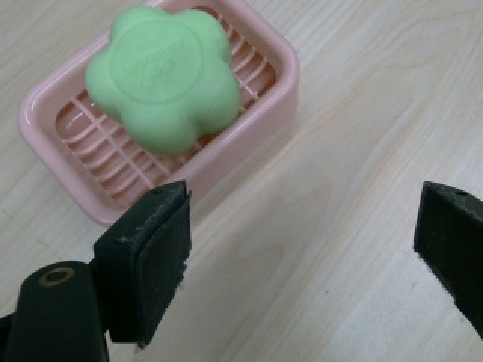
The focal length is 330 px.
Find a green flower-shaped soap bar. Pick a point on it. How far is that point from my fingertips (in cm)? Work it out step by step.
Where the fingertips would meet: pixel (302, 202), depth: about 11.4 cm
Green flower-shaped soap bar: pixel (162, 85), depth: about 13.2 cm
Forward = object depth - fingertip depth = 13.2 - 11.4 = 1.8 cm
Right of the fingertips: about -5.5 cm
Down from the fingertips: about -4.6 cm
Total distance = sqrt(forward^2 + right^2 + down^2) = sqrt(1.8^2 + (-5.5)^2 + (-4.6)^2) = 7.4 cm
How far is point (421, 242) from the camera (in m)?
0.093
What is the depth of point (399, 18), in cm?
19.8
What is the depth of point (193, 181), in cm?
15.0
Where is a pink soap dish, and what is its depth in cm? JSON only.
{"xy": [106, 171], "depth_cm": 16.5}
